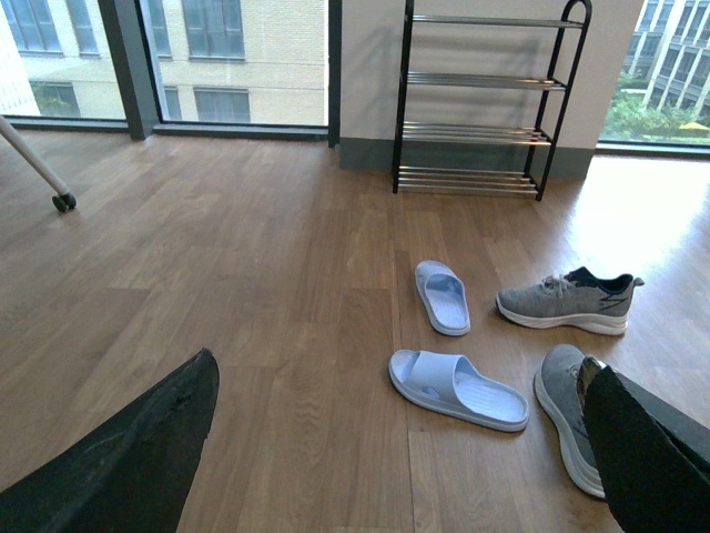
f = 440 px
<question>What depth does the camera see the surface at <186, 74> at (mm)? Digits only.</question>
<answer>1874</answer>
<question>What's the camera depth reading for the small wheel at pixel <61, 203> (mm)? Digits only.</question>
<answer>1333</answer>
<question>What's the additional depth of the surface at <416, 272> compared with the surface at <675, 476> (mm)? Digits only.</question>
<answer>929</answer>
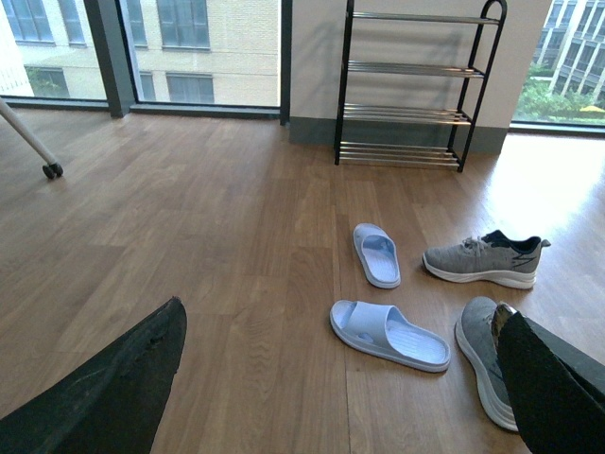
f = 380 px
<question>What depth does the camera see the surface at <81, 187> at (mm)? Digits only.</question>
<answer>1282</answer>
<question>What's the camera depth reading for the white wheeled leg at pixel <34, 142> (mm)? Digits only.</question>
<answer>1261</answer>
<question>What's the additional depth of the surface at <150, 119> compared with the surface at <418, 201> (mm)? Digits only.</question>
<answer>781</answer>
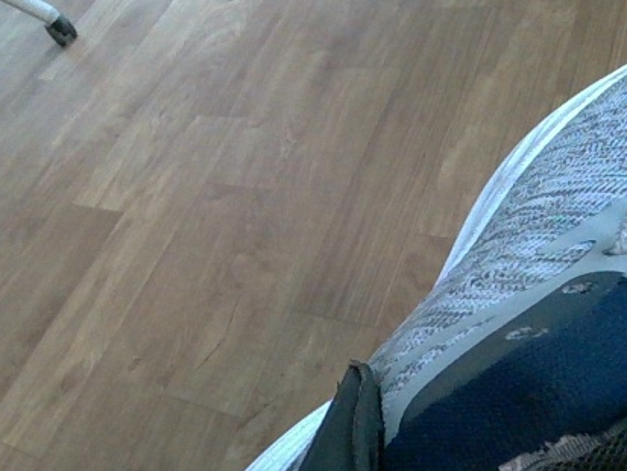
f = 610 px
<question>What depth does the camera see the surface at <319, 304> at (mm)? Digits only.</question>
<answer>690</answer>
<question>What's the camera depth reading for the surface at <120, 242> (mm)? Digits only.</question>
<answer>872</answer>
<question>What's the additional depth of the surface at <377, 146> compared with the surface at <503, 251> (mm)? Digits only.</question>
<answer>683</answer>
